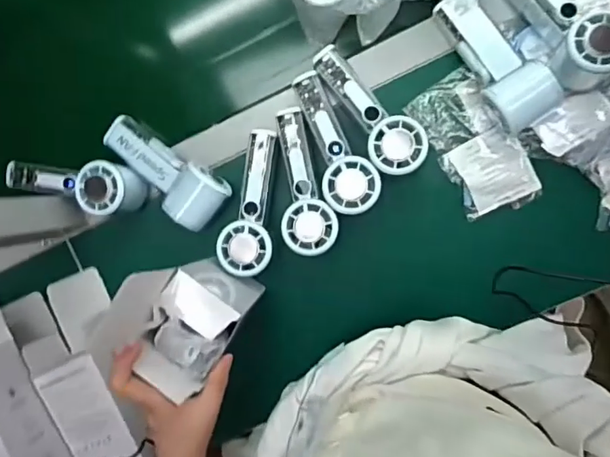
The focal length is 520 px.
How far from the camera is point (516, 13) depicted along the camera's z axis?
1.779 ft

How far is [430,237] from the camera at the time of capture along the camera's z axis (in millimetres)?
600

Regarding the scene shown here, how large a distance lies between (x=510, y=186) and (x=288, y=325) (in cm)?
28.9

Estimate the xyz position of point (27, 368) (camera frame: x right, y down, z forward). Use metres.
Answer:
(-0.300, 0.151, 0.558)

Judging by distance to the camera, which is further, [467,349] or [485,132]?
[485,132]

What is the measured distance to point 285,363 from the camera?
61.1 centimetres

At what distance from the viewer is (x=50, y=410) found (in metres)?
0.556

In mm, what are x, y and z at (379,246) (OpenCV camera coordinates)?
(87, 21, 608)

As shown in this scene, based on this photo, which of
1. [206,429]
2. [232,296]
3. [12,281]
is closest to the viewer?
[206,429]

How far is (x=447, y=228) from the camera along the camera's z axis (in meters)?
0.595

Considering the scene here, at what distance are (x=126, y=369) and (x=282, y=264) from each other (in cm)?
23.6

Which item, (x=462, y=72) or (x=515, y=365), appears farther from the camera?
(x=462, y=72)

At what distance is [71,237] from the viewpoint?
24.43 inches

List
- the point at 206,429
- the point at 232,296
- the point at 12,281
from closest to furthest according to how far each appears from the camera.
1. the point at 206,429
2. the point at 232,296
3. the point at 12,281

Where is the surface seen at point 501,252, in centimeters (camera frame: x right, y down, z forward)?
(22.0, 2.7, 58.8)

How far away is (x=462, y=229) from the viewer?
58.9cm

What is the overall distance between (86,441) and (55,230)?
0.239 metres

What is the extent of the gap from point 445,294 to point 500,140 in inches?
7.22

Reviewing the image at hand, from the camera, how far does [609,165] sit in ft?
1.768

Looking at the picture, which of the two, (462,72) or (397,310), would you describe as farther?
(397,310)

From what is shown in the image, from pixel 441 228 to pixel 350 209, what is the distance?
131 mm

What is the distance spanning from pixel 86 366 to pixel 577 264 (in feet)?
1.783

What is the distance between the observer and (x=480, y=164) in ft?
1.838
